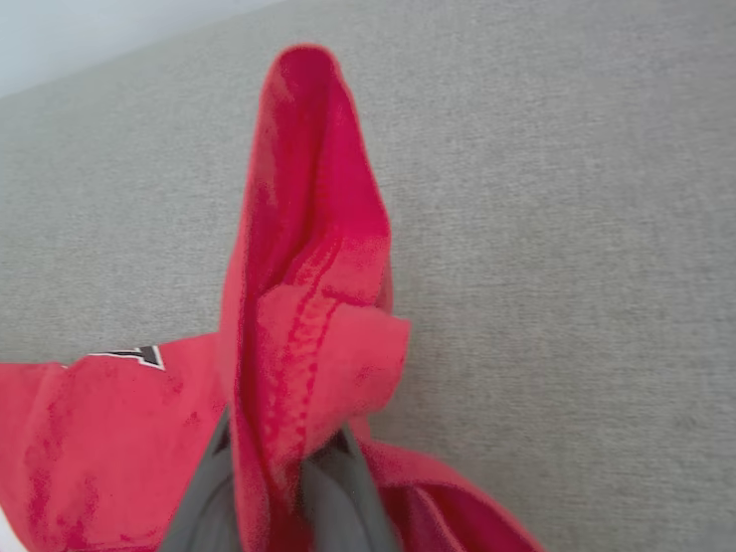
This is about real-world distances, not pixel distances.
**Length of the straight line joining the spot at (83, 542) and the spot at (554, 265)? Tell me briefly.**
I get 8.6 inches.

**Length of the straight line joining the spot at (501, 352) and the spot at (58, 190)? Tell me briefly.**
I get 11.8 inches.

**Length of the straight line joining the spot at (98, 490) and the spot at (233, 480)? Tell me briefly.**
I get 6.1 inches.

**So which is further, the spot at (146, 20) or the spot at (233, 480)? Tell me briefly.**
The more distant is the spot at (146, 20).

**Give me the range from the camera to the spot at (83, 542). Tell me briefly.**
Close to 6.9 inches.

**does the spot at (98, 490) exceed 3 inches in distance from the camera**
Yes.

